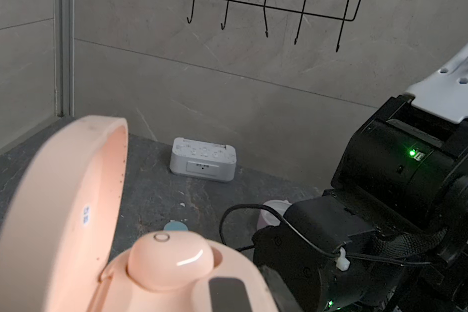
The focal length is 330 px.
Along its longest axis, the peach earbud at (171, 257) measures 2 centimeters.
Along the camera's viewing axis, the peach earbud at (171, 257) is 8 centimeters out.
